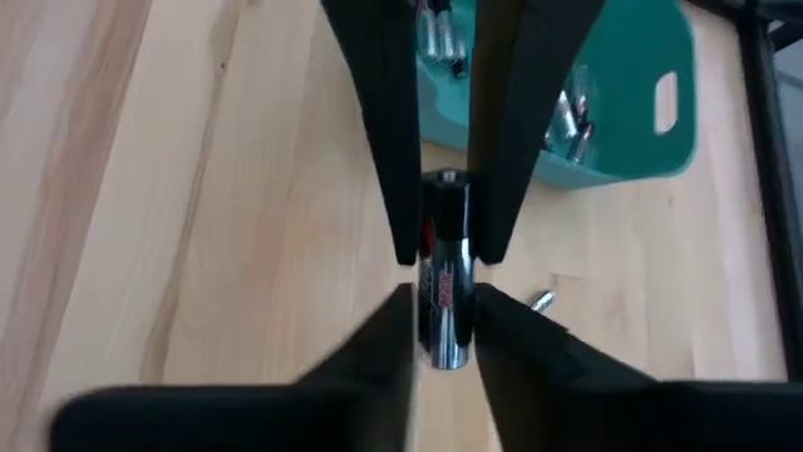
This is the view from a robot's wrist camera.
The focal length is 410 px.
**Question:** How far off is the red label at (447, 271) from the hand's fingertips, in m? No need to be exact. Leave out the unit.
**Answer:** 0.02

